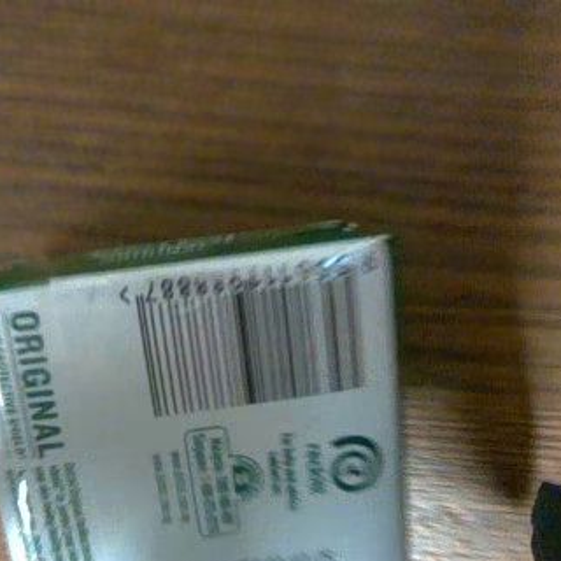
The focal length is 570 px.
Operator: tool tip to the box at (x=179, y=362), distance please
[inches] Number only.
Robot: 1.6
